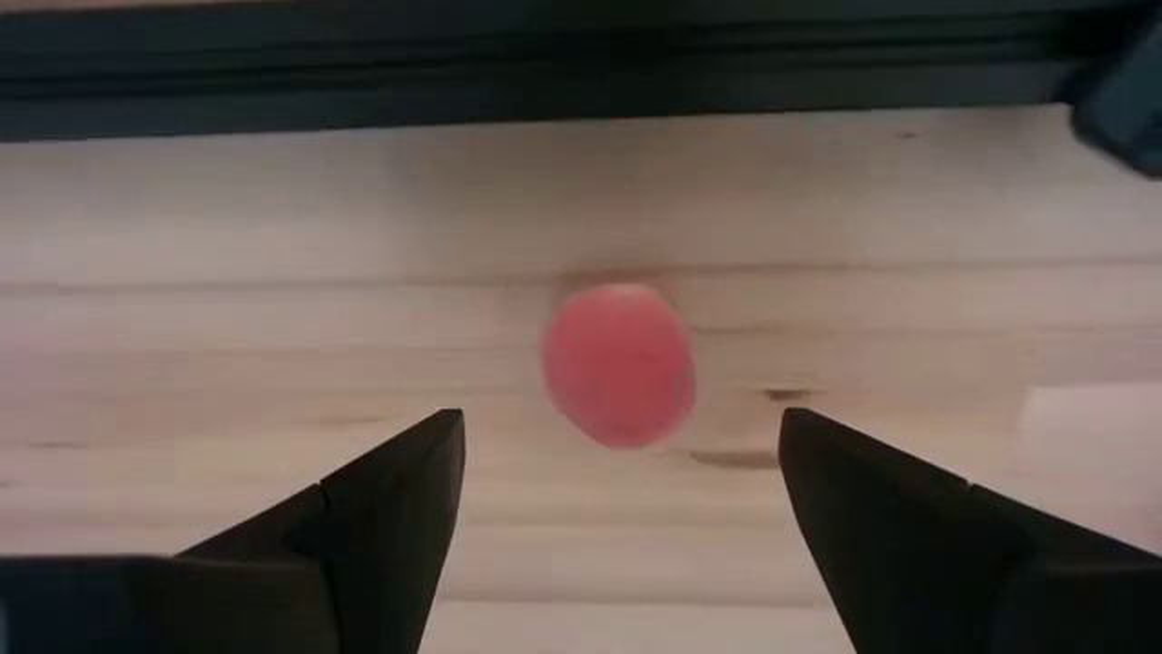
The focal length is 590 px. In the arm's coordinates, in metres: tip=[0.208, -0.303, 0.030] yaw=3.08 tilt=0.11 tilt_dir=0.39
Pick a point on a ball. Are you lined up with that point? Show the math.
Ball: pixel (614, 346)
Where the gripper would land: (634, 395)
Offset right in the image ≈ -0.005 m
Offset up in the image ≈ 0.010 m
Image right, in the arm's axes = (cos(yaw), sin(yaw)) = (cos(3.08), sin(3.08)) = (-0.998, 0.062)
Image up, in the arm's axes = (-sin(yaw), cos(yaw)) = (-0.062, -0.998)
Move = offset right · image right + offset up · image up = -0.005 · (-0.998, 0.062) + 0.010 · (-0.062, -0.998) = (0.004, -0.010) m
Target = tip + move = (0.208, -0.303) + (0.004, -0.010) = (0.212, -0.313) m
Length of the move = √(0.004² + (-0.010)²) = 0.011 m
Lined up (within 0.02 m)? 0.011 < 0.02, so yes
